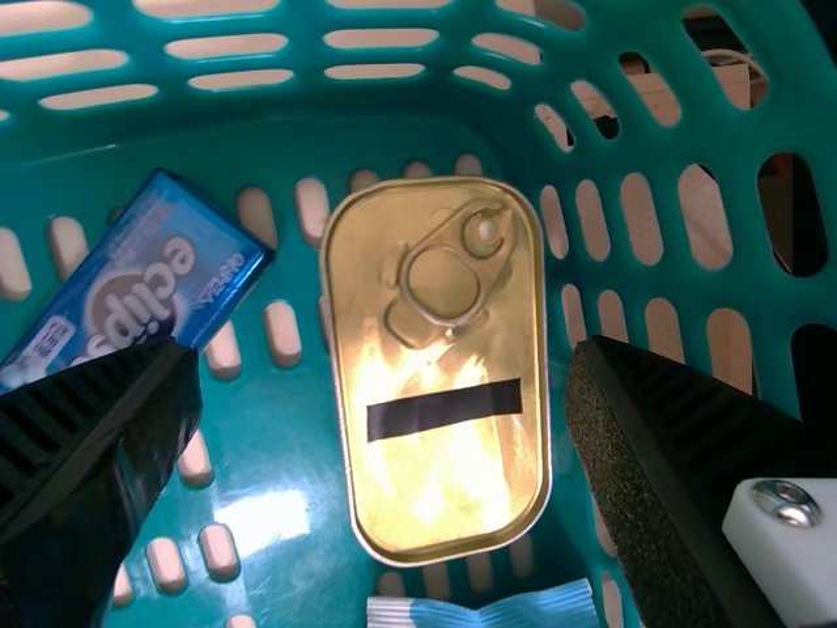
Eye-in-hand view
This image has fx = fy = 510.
Query: Do you know how wide the gold tin located at 440,489 is? Measure in inches.
Result: Approx. 2.2 inches
Query: What's the span of the gold tin located at 440,489 along its longest direction? Measure in inches.
Result: Approx. 4.0 inches
Query: I'd like the distance from the camera to the blue packet located at 158,274. Measure in inches.
Result: Approx. 5.5 inches
